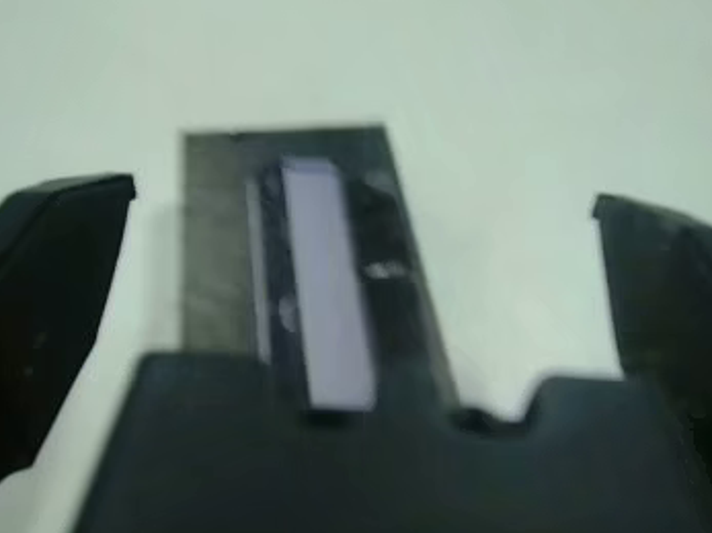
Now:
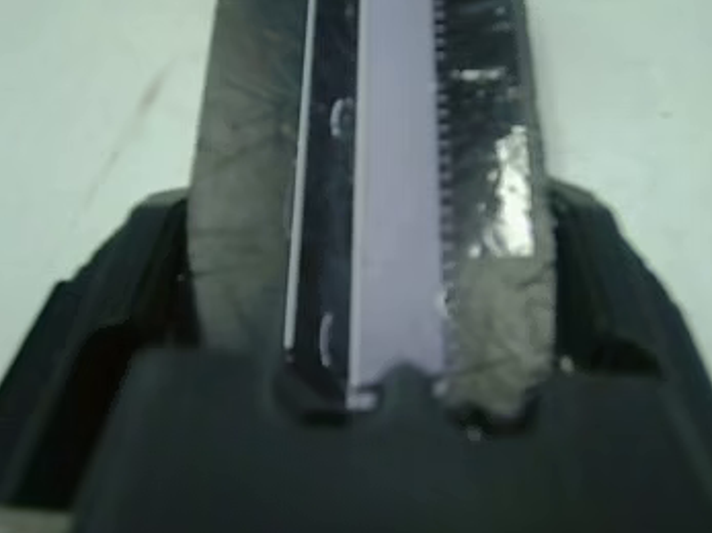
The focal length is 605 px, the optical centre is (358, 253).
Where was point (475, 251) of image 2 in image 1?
hidden
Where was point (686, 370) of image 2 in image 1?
on the gripper
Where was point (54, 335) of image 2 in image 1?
on the gripper
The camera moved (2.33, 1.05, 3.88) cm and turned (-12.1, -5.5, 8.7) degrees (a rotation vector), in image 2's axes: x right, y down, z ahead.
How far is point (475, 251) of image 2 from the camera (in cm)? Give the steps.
Same point in image 1: hidden, so can't triangulate
Estimated depth: about 9.0 cm
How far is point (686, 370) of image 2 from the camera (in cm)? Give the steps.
Same point in image 1: it moves with the camera, so can't triangulate
Estimated depth: about 7.3 cm
